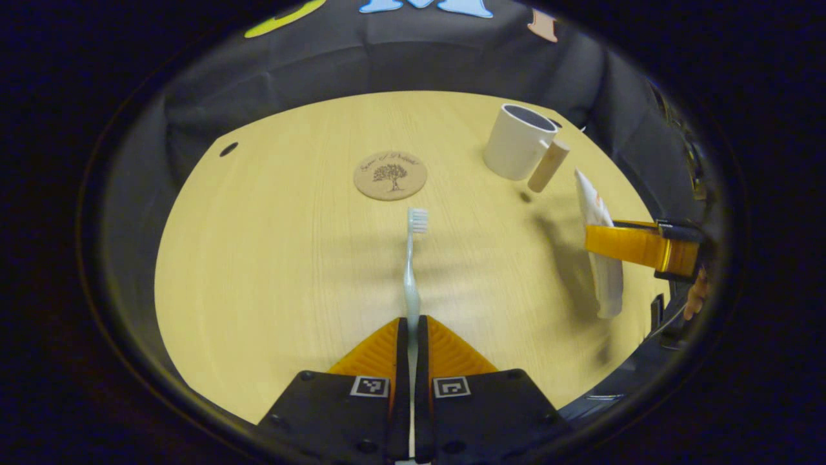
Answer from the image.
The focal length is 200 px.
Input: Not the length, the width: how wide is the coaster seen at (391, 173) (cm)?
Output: 10.2
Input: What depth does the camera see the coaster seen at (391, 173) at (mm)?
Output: 273
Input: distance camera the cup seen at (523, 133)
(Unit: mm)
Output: 205
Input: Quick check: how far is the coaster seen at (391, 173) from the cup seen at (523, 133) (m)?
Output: 0.193
